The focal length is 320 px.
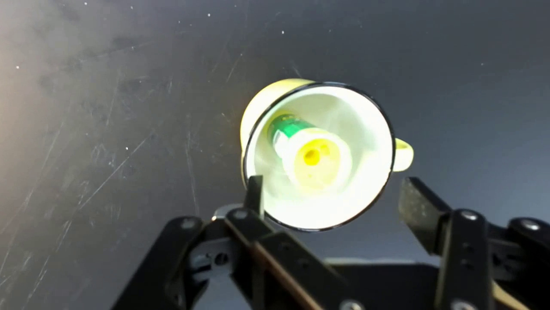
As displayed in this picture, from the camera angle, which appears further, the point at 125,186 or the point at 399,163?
the point at 125,186

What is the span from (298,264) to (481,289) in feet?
0.147

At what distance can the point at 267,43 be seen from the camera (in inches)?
9.54

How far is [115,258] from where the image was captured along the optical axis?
0.906ft

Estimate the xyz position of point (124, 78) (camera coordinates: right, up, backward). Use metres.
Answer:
(-0.112, 0.057, -0.232)

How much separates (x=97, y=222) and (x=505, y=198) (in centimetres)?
40.1

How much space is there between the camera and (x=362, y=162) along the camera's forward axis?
0.202m

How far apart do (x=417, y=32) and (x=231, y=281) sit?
0.921 feet

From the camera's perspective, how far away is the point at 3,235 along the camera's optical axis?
253 millimetres

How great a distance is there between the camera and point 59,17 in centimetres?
21.3

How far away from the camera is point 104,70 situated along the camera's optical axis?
22.8cm

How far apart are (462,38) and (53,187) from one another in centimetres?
35.8

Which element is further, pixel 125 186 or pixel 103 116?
pixel 125 186

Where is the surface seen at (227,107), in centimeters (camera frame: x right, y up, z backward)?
(-4.0, 3.9, -25.2)

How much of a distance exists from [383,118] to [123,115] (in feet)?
0.616

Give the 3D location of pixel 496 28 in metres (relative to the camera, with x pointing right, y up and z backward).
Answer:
(0.190, 0.111, -0.273)

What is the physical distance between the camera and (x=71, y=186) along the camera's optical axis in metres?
0.250

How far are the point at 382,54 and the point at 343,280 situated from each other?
0.228 metres

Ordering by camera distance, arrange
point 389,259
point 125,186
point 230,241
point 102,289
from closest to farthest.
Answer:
point 230,241, point 125,186, point 102,289, point 389,259

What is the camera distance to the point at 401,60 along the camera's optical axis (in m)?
0.266

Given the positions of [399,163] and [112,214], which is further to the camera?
[112,214]

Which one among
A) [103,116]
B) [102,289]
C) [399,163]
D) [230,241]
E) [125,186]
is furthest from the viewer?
[102,289]

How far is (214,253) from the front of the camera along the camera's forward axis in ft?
0.373
